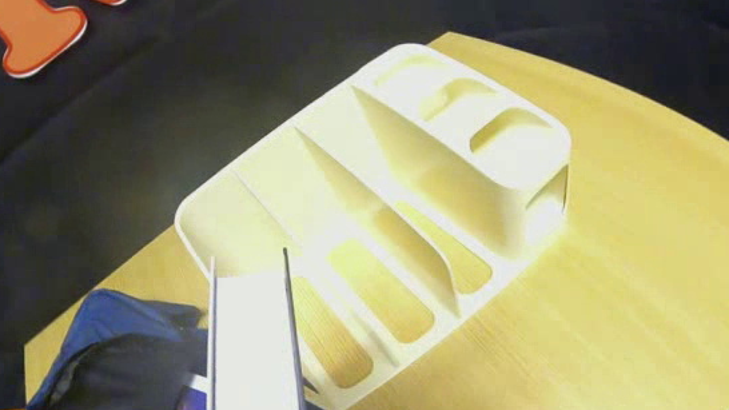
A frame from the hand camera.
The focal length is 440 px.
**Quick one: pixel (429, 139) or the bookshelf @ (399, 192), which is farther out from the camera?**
bookshelf @ (399, 192)

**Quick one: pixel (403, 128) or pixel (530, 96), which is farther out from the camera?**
pixel (530, 96)

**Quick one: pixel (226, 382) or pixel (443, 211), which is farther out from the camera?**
pixel (443, 211)

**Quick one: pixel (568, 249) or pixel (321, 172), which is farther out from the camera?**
pixel (321, 172)

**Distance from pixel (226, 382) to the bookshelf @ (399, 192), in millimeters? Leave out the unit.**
473

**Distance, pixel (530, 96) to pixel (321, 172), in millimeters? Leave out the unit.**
327

